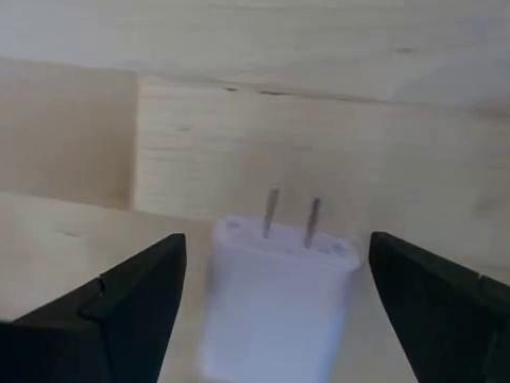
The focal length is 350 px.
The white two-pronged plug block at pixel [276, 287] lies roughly 0.5 inches from the fingertips.
